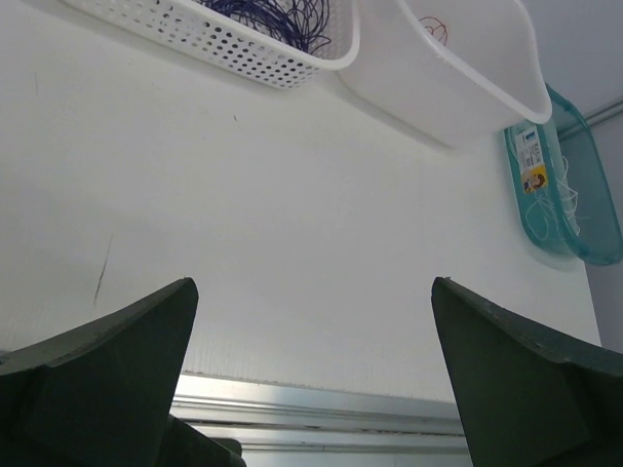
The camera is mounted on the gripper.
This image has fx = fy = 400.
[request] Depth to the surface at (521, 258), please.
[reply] 70.4 cm.
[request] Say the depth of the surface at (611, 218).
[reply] 80.1 cm.
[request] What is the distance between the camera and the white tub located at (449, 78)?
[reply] 48.9 cm.
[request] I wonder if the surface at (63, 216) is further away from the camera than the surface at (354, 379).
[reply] No.
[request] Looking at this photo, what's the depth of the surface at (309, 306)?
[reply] 43.2 cm.
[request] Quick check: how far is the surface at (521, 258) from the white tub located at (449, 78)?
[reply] 37.8 cm.
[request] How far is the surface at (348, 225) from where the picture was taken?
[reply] 49.6 cm.
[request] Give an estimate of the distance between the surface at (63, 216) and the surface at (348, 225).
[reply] 29.9 cm.
